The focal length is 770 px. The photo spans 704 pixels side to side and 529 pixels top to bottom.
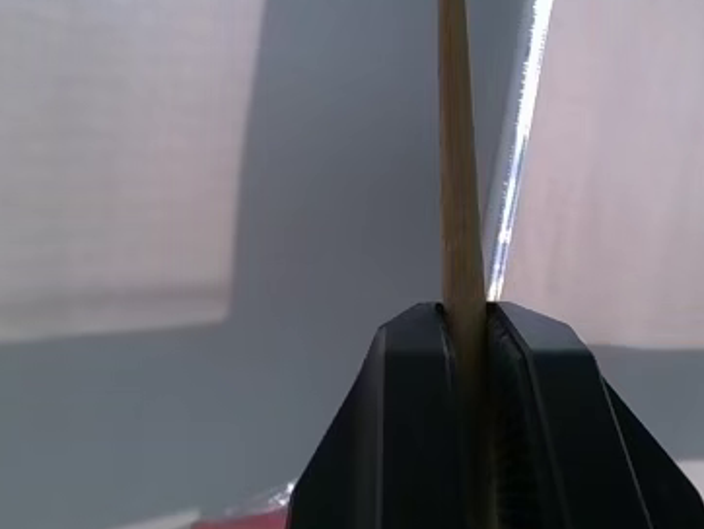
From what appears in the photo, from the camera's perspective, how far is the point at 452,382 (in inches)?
2.93

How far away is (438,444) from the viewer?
6.7cm

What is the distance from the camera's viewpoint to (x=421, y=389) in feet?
0.238

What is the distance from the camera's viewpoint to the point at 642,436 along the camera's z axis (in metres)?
0.071

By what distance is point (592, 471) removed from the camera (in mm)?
65

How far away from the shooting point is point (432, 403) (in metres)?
0.071

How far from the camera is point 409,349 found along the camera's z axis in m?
0.079

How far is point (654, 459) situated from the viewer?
6.9cm

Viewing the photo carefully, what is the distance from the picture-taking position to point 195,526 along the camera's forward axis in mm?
560
